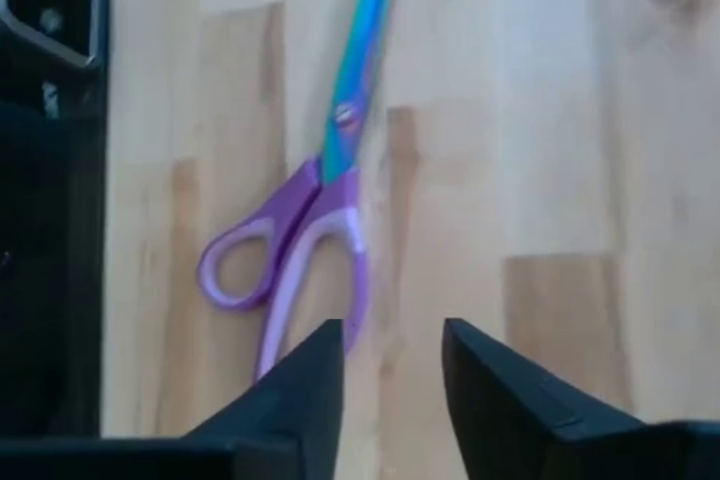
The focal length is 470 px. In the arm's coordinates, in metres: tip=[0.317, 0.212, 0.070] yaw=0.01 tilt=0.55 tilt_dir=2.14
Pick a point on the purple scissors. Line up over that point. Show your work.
Purple scissors: at (309, 211)
Where the gripper would land: (438, 323)
Offset right in the image ≈ -0.053 m
Offset up in the image ≈ 0.048 m
Image right, in the arm's axes = (cos(yaw), sin(yaw)) = (cos(0.01), sin(0.01)) = (1.000, 0.010)
Image up, in the arm's axes = (-sin(yaw), cos(yaw)) = (-0.010, 1.000)
Move = offset right · image right + offset up · image up = -0.053 · (1.000, 0.010) + 0.048 · (-0.010, 1.000) = (-0.053, 0.047) m
New position = tip + move = (0.317, 0.212) + (-0.053, 0.047) = (0.264, 0.259) m
Distance to move = √((-0.053)² + 0.047²) = 0.071 m
Lined up before the move (within 0.02 m)? 0.071 ≥ 0.02, so no
